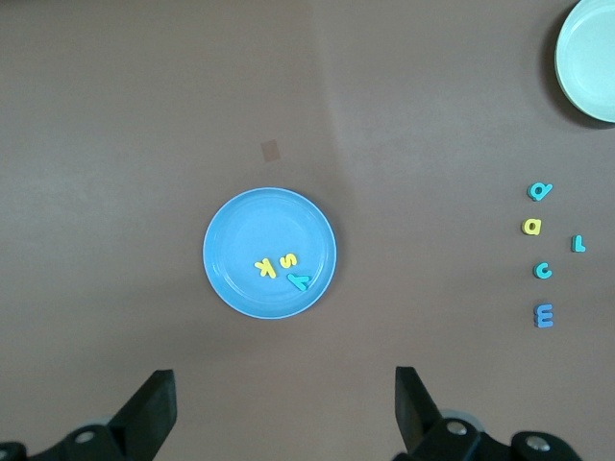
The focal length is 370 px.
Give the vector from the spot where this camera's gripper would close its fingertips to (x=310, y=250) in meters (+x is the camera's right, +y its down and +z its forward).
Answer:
(0.011, -0.039, 0.405)

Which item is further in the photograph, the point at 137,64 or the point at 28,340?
the point at 28,340

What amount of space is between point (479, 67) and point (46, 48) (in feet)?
2.110

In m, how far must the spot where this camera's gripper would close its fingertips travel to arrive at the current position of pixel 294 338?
0.437

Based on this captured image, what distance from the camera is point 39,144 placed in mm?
558

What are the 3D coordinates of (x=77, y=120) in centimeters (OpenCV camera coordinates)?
(-35.1, -17.2, 55.5)

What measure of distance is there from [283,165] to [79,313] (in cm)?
39.8

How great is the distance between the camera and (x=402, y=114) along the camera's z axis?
1.829ft

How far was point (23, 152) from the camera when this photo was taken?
0.559m

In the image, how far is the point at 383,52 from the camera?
0.549m

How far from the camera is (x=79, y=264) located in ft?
1.889

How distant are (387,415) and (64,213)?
1.971 ft

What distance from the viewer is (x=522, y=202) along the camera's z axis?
57.1 centimetres

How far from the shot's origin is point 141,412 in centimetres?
11.9

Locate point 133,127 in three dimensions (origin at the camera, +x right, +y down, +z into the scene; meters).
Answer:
(-0.267, -0.162, 0.557)

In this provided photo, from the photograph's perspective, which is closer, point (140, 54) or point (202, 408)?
point (140, 54)

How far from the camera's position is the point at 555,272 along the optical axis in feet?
1.906

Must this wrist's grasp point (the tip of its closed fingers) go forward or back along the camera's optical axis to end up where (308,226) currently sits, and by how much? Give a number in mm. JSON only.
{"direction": "forward", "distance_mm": 399}

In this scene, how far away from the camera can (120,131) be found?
0.557 metres

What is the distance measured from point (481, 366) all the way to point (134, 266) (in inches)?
22.58

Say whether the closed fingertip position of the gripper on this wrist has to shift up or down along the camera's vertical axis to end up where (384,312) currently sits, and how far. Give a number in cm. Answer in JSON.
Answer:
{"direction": "down", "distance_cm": 6.0}

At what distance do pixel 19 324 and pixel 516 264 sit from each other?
31.03 inches

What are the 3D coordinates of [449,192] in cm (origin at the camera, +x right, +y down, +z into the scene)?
(21.2, -6.5, 56.9)

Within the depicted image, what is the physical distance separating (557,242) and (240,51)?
0.566 metres
